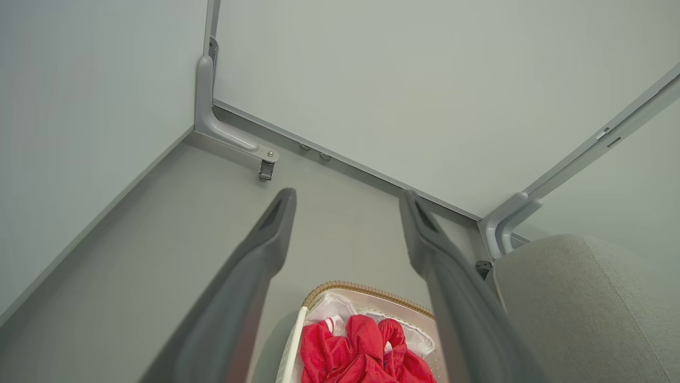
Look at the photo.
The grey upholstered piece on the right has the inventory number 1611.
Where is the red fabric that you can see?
In the lined basket
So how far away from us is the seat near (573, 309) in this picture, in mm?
467 millimeters
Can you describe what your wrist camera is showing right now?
Two dark gripper fingers reach over a grey floor towards a lined basket of red fabric, with whiteboard-like panels on metal stands behind and a grey upholstered piece at the right.
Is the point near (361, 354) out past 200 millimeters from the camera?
Yes
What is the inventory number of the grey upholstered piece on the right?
Its inventory number is 1611.
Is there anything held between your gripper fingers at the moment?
No, nothing is held
